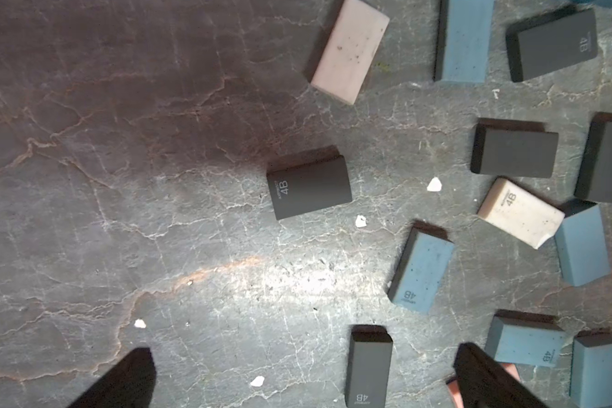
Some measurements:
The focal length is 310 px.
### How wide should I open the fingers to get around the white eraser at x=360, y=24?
2.5 centimeters

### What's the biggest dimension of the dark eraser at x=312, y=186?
4.3 centimeters

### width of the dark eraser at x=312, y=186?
2.4 centimeters

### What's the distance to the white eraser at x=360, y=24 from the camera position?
15.6 centimeters

